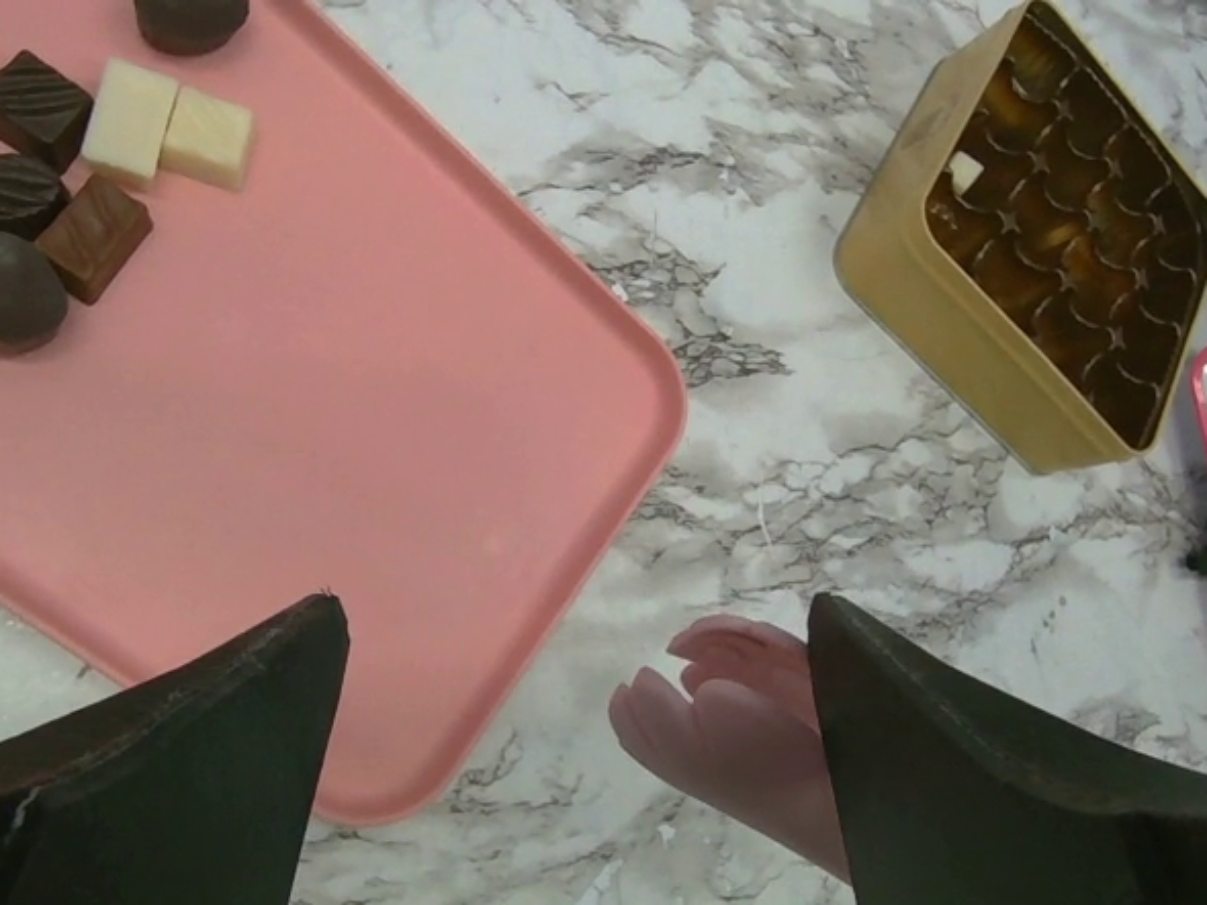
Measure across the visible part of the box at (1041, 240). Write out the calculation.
Real span: about 19.5 cm
Edges: (912, 111), (1177, 376)
Span in the image = sqrt((1177 - 912)^2 + (376 - 111)^2) = 375 px
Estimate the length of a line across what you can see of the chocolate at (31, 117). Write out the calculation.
Real span: about 2.7 cm
Edges: (12, 147), (61, 73)
Span in the image = sqrt((61 - 12)^2 + (147 - 73)^2) = 89 px
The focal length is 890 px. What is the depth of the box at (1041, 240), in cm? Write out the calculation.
Depth = focal length * real span / span in the image = 890 * 19.5 / 375 = 46.3 cm
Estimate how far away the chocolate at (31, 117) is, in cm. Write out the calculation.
Depth = focal length * real span / span in the image = 890 * 2.7 / 89 = 27.0 cm
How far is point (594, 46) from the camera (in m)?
0.389
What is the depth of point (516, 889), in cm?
32.3
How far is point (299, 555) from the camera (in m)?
0.302
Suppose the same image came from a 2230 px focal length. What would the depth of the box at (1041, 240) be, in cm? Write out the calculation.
Depth = focal length * real span / span in the image = 2230 * 19.5 / 375 = 116.0 cm
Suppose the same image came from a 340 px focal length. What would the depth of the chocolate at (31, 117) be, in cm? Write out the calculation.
Depth = focal length * real span / span in the image = 340 * 2.7 / 89 = 10.3 cm
